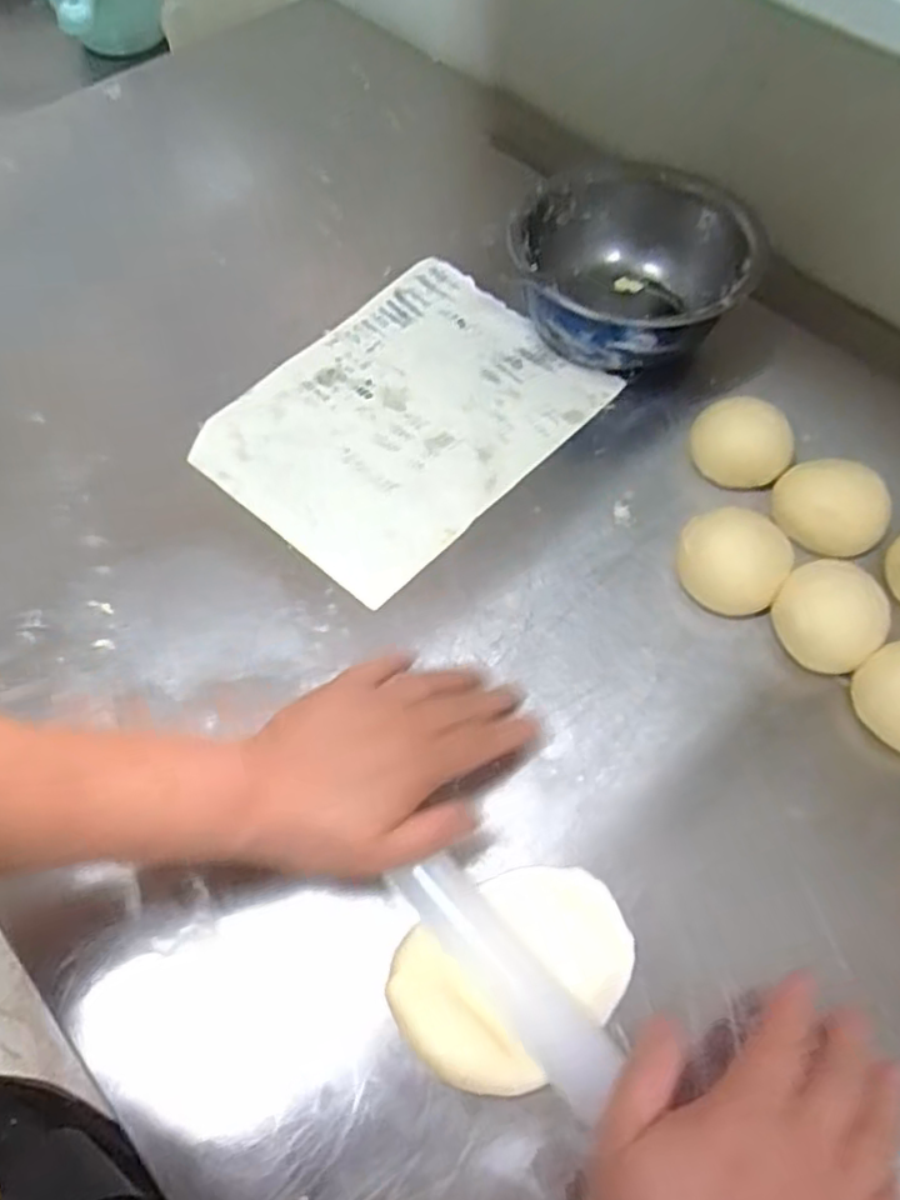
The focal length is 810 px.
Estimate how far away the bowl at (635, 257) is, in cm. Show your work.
Edges: (511, 259), (765, 259)
Real span ≈ 17.4 cm
Apparent span = 765 - 511 = 254 px
Depth = focal length · real span / apparent span = 810 · 17.4 / 254 = 55.5 cm
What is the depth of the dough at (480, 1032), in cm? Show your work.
Edges: (411, 1049), (621, 912)
Real span ≈ 11.6 cm
Apparent span = √((621 - 411)² + (1049 - 912)²) = 251 px
Depth = focal length · real span / apparent span = 810 · 11.6 / 251 = 37.4 cm
